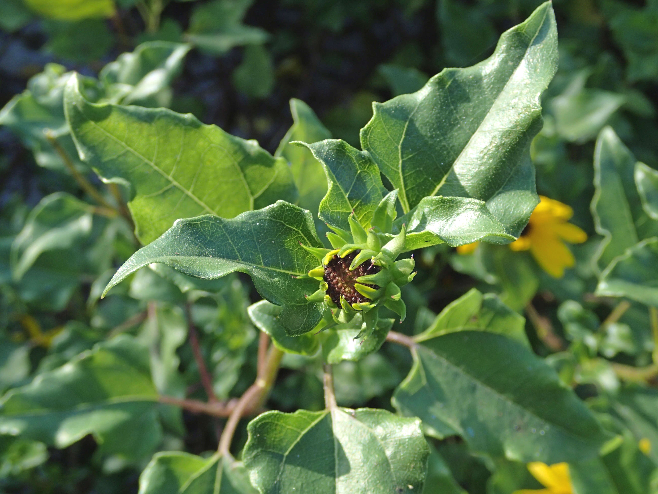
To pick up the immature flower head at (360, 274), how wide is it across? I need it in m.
Probably around 0.026 m.
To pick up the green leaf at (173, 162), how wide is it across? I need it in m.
Probably around 0.036 m.
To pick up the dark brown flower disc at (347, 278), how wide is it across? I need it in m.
Probably around 0.013 m.
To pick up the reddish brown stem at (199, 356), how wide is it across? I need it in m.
Probably around 0.003 m.
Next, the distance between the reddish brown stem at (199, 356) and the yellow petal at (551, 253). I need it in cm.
Best guess: 14.2 cm.
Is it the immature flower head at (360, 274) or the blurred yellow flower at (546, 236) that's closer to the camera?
The immature flower head is in front.
